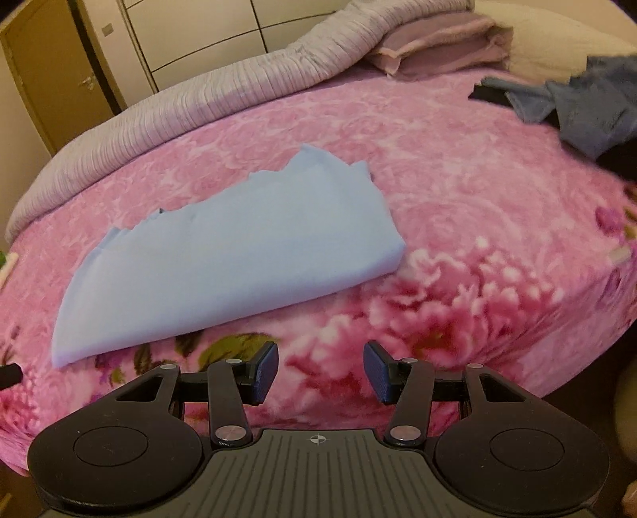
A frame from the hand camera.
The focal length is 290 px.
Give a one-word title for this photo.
Bedroom
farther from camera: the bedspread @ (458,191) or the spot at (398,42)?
The spot at (398,42).
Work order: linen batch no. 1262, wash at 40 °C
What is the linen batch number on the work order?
The linen batch number is 1262.
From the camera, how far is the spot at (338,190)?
32.3 centimeters.
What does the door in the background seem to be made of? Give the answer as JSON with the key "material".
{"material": "wood"}
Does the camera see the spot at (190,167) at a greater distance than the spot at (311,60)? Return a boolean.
False
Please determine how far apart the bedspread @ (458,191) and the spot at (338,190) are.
14.6 centimeters.
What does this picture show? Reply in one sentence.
A black two-fingered gripper is in front of a bed with a pink floral cover, on which lie a folded light blue cloth, a rolled-up quilt, pillows and some dark clothes.
